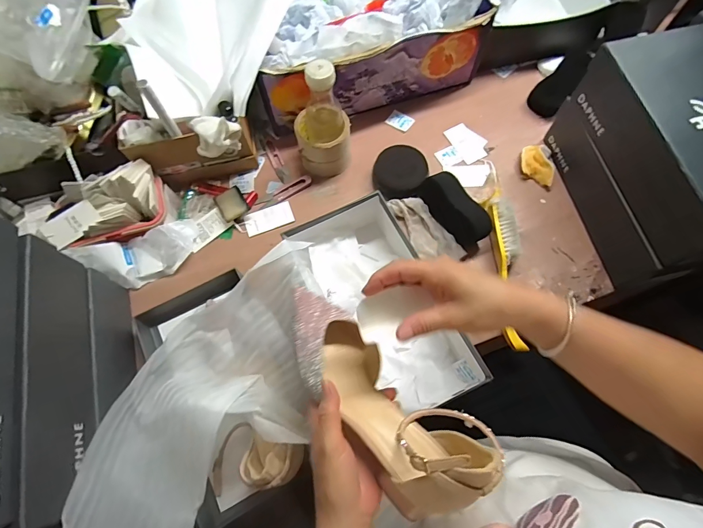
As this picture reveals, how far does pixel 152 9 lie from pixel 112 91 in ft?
0.536

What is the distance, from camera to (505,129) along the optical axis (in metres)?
0.670

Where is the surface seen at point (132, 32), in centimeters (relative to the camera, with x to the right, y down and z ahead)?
(-34.0, -36.0, 58.1)

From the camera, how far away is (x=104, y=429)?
1.346 ft

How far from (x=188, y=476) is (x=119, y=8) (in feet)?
2.379

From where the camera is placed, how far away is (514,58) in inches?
27.46

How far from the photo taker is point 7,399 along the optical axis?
34.7 cm

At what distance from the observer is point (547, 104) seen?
628 millimetres

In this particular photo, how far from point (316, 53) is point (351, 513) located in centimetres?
61.5

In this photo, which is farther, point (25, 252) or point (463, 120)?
point (463, 120)

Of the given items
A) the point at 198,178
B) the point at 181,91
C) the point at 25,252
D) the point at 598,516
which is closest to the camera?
the point at 598,516

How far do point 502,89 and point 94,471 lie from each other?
836 millimetres

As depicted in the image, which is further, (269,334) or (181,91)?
(181,91)

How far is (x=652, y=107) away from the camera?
1.470ft

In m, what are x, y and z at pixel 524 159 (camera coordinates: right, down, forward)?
(0.293, -0.178, 0.635)

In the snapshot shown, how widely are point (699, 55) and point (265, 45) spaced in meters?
0.574

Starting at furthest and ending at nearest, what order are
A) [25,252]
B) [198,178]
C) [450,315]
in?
[198,178] → [25,252] → [450,315]

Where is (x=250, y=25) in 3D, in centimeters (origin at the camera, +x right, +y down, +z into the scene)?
(-14.6, -34.5, 54.0)

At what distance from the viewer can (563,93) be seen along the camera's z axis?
59.4 centimetres

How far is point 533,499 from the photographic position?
0.306 m

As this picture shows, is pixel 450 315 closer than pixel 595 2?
Yes

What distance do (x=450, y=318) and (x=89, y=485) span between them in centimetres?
40.3

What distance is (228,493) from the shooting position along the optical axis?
48.7cm
